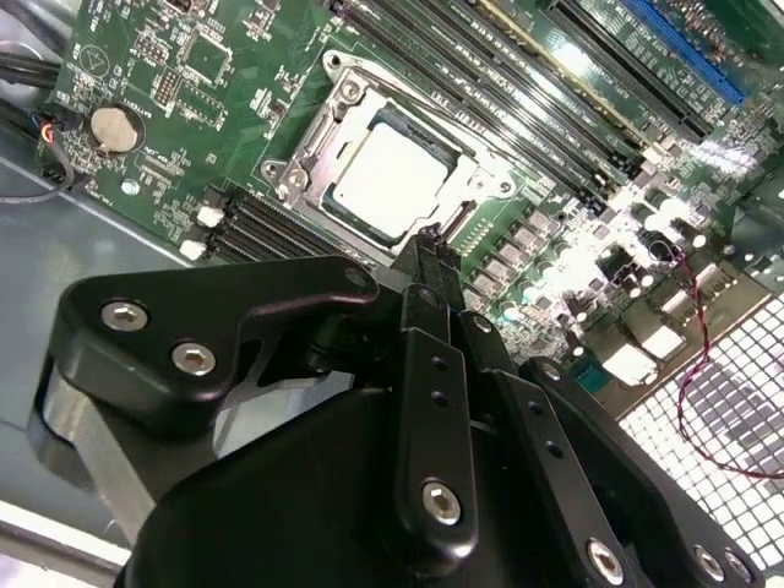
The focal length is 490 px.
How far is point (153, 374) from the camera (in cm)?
6.6
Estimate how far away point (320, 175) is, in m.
0.219
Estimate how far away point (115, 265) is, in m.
0.216
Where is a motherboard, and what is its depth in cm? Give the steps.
Position in the image: (578, 141)
Opposite edges: (87, 192), (747, 192)
Size in the image = 747 - 87 = 660 px
Real size ≈ 31.5 cm
Depth = focal length · real size / size in the image = 490 · 31.5 / 660 = 23.4 cm
